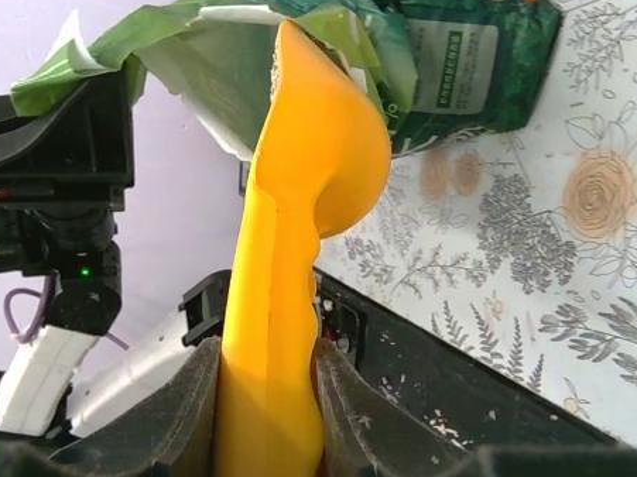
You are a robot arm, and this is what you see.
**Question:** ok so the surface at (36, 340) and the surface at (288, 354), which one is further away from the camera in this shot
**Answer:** the surface at (36, 340)

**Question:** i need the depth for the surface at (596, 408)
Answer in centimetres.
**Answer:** approximately 26.8 centimetres

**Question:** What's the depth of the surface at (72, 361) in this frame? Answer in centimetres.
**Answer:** approximately 51.0 centimetres

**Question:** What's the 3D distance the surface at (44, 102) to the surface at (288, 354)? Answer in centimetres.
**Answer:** approximately 26.5 centimetres

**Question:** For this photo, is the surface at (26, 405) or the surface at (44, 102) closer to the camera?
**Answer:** the surface at (44, 102)

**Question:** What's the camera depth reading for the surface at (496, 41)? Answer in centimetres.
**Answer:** approximately 30.3 centimetres

